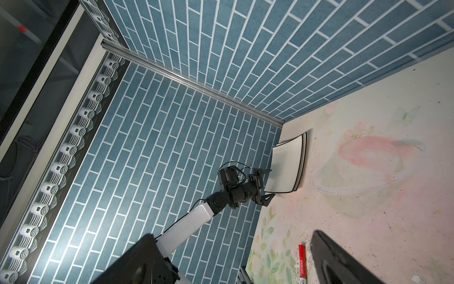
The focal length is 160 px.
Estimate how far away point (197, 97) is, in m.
0.84
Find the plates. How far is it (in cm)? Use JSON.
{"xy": [286, 167], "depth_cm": 69.5}
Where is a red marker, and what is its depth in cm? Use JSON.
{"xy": [302, 261], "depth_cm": 45.8}
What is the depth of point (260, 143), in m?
0.89
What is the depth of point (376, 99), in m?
0.42
